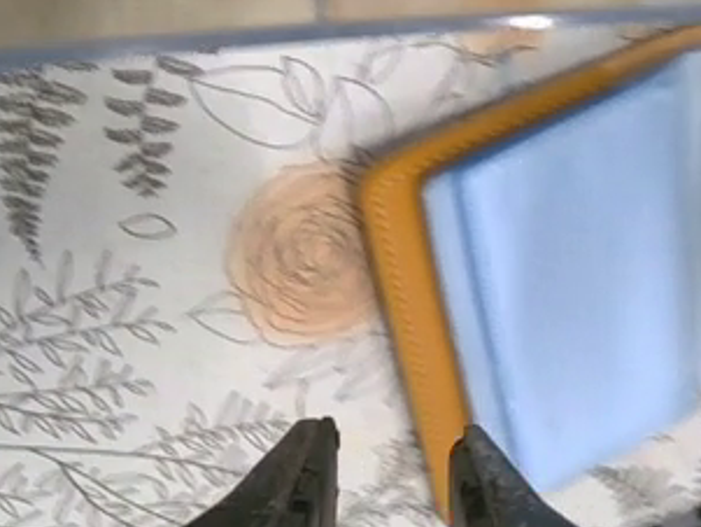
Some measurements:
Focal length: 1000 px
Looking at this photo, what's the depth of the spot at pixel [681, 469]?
Approx. 0.275 m.
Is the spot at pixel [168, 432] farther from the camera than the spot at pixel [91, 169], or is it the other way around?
The spot at pixel [168, 432].
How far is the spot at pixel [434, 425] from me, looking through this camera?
Approx. 0.223 m.
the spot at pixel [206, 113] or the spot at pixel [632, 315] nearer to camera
The spot at pixel [206, 113].
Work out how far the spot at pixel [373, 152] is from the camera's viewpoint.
Approx. 0.195 m.
